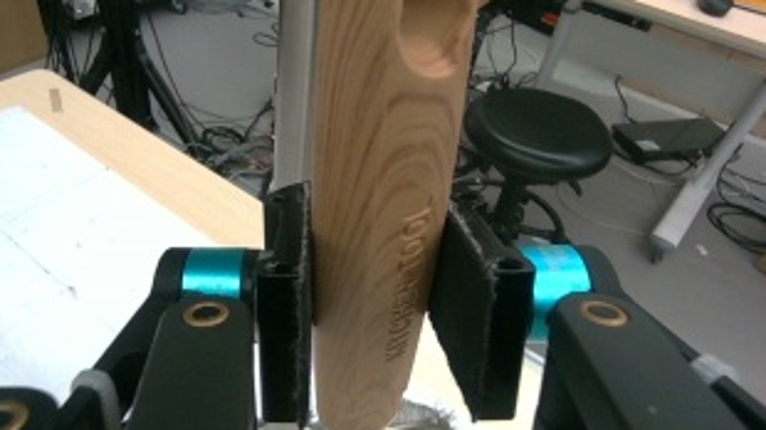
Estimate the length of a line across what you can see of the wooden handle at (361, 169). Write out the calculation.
Actual size ≈ 2.2 cm
Edge pixels: (313, 166), (451, 177)
Size in pixels = √((451 - 313)² + (177 - 166)²) = 138 px
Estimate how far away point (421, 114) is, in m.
0.080
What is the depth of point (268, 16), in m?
2.657
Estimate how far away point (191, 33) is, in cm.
245.2
